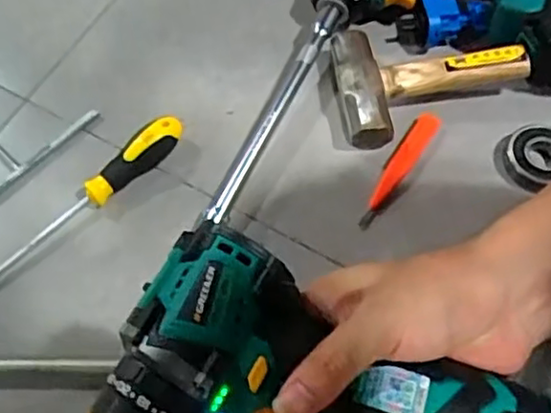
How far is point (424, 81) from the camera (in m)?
0.595
